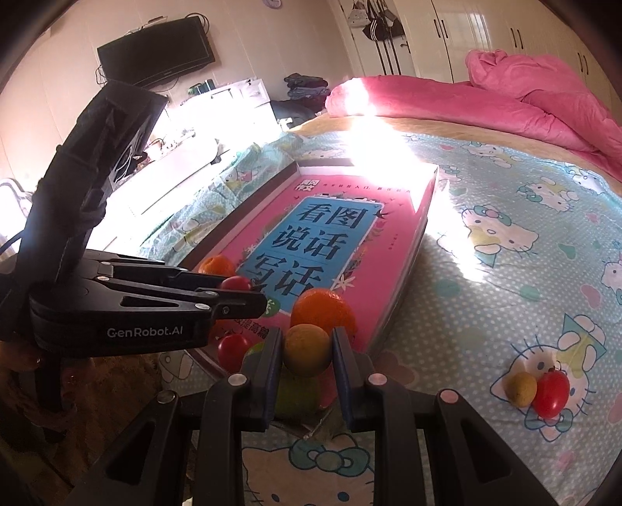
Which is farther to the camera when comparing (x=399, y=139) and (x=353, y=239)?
(x=399, y=139)

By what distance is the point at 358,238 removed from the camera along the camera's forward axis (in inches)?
9.04

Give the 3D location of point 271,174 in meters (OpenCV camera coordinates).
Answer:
(-0.071, -0.187, 0.426)

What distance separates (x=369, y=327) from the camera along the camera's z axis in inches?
6.42

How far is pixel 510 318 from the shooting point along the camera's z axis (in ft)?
0.43

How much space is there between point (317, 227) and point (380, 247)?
7.8cm

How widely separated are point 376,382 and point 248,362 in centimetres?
5.1

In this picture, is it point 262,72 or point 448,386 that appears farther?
point 262,72

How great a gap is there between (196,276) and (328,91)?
233.5cm

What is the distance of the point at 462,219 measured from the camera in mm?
215

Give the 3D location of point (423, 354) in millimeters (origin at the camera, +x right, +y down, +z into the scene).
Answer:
(79, 56, 142)

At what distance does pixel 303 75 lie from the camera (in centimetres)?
169.6

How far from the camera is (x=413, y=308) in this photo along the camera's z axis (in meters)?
0.17

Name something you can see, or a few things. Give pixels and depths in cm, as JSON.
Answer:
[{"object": "yellow-orange fruit", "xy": [307, 349], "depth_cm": 10.7}]

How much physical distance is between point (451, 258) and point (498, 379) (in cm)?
11.4

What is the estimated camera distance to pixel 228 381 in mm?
76

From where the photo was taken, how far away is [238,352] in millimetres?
155

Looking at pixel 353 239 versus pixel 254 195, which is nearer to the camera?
pixel 353 239
